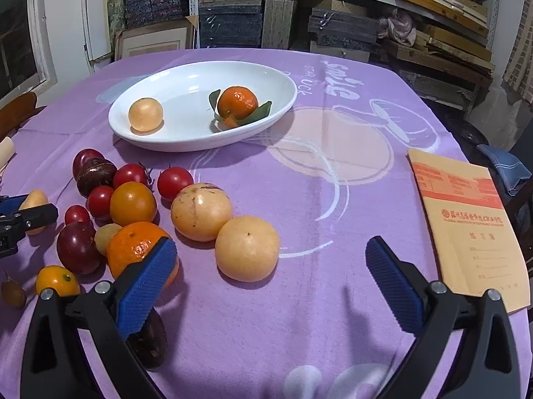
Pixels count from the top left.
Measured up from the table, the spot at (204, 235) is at 0.016 meters.
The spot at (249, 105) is 0.043 meters above the table.
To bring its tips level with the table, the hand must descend 0.036 meters.
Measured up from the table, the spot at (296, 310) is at 0.000 meters.
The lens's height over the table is 0.151 meters.
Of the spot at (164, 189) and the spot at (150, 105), the spot at (164, 189) is lower.
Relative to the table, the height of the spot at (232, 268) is 0.019 meters.
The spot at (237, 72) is 0.025 meters above the table.
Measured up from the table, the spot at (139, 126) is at 0.023 meters.
